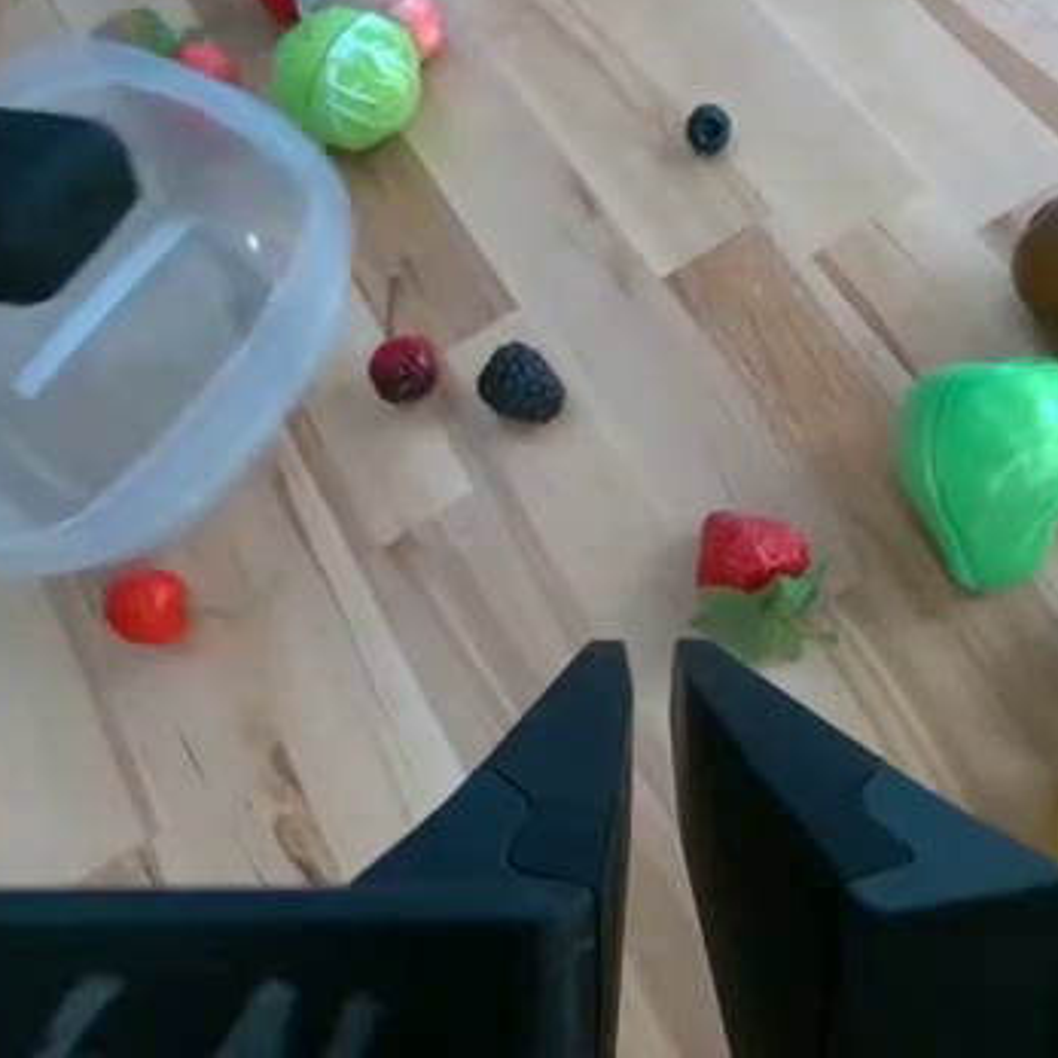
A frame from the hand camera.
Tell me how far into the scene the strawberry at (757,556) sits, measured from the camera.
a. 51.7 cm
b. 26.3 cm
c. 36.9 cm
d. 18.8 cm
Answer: b
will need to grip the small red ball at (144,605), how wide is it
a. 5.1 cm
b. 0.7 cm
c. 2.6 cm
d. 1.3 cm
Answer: c
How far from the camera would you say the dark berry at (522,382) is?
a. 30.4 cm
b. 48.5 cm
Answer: a
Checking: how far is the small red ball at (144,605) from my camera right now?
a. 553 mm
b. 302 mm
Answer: b
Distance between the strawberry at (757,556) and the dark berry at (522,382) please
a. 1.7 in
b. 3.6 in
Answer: b
